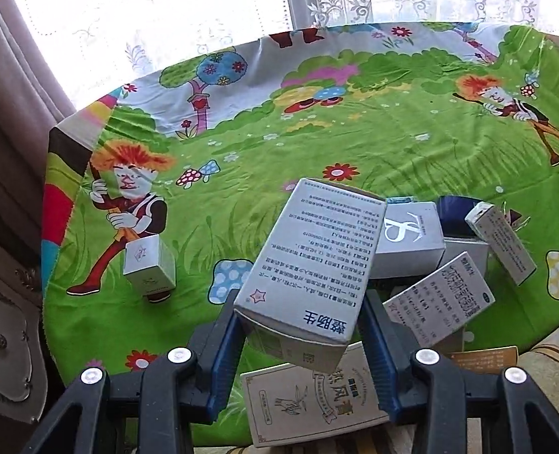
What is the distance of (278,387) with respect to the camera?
170 millimetres

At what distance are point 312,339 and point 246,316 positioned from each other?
0.022 metres

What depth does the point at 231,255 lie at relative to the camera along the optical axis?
311 millimetres

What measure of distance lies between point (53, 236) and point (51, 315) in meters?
0.088

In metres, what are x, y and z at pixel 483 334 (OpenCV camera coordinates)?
(0.166, 0.091, 0.204)

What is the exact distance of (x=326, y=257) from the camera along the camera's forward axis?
0.345ft

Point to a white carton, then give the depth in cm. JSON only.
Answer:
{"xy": [307, 265], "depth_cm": 10.4}

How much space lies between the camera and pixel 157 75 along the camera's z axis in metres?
0.546

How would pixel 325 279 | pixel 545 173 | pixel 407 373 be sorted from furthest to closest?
1. pixel 545 173
2. pixel 325 279
3. pixel 407 373

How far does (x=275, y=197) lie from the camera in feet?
1.134

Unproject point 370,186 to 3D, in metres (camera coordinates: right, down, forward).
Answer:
(0.099, -0.045, 0.328)

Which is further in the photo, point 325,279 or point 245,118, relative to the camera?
point 245,118

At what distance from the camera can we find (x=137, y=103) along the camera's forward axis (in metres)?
0.502

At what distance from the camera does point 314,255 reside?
0.348 ft

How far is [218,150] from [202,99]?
157 millimetres

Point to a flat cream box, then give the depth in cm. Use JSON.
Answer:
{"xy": [312, 401], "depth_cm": 15.8}

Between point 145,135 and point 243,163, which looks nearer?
point 243,163

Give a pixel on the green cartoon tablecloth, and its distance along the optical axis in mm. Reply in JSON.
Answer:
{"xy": [357, 130], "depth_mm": 397}

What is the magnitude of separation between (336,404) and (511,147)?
1.262 feet

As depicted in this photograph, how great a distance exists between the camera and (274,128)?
44.1 centimetres
